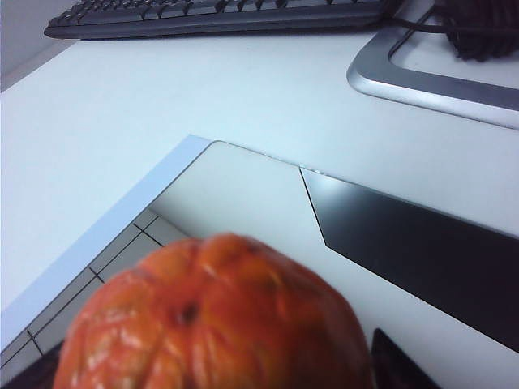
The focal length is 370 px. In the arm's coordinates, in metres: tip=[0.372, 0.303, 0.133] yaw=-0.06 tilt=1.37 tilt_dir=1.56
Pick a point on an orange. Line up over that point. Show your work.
Orange: at (211, 324)
Where the gripper would land: (229, 336)
Error right in the image ≈ 0.008 m, after correcting for the viewing angle (in raw pixels, the point is left of the landing spot)
Error up in the image ≈ -0.012 m, after correcting for the viewing angle (in raw pixels, the point is above the landing spot)
Image right, in the arm's axes = (cos(yaw), sin(yaw)) = (cos(-0.06), sin(-0.06)) = (0.998, -0.060)
Image up, in the arm's axes = (-sin(yaw), cos(yaw)) = (0.060, 0.998)
Move = error right × image right + error up × image up = 0.008 × (0.998, -0.060) + (-0.012) × (0.060, 0.998) = (0.007, -0.012) m
Target = tip + move = (0.372, 0.303) + (0.007, -0.012) = (0.379, 0.291) m
Length of the move = √(0.007² + (-0.012)²) = 0.014 m
Lined up already (within 0.02 m)? 0.014 < 0.02, so yes
